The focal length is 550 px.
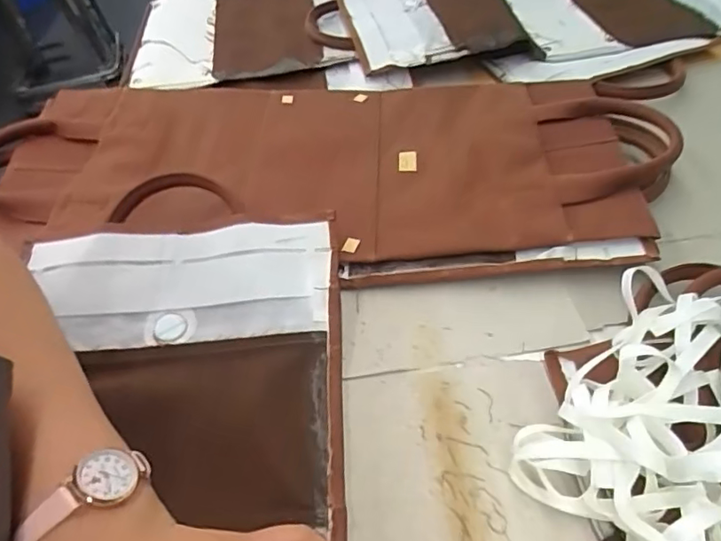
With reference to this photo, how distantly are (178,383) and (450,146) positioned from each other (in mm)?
290

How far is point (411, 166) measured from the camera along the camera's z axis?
0.484 metres

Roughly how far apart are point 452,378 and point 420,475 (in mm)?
68

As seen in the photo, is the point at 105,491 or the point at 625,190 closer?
the point at 105,491

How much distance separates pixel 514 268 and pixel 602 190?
0.103m

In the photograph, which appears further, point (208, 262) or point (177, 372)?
point (208, 262)

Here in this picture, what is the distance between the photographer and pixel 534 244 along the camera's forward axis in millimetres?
396

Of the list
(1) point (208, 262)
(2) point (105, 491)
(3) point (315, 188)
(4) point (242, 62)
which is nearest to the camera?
(2) point (105, 491)

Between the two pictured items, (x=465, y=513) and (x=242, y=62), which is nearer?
(x=465, y=513)

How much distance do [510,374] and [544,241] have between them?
0.346 ft

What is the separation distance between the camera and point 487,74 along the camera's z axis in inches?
22.88

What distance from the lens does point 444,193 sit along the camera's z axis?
0.438m

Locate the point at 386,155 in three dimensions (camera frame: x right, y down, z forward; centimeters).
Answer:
(2.3, -10.2, 48.6)

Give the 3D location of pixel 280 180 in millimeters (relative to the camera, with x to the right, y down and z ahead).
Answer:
(-72, -82, 507)

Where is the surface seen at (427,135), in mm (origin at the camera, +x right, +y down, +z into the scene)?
(60, -121, 491)

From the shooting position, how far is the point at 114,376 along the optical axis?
1.195 ft

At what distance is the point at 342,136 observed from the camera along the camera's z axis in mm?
506

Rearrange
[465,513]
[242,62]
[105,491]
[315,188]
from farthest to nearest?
[242,62]
[315,188]
[465,513]
[105,491]

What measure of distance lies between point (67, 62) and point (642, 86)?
7.976 feet

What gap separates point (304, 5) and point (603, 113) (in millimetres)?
395

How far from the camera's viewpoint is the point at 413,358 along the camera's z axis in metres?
0.371

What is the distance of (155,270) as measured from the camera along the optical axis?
40.7 centimetres

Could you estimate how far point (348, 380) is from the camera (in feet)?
1.186
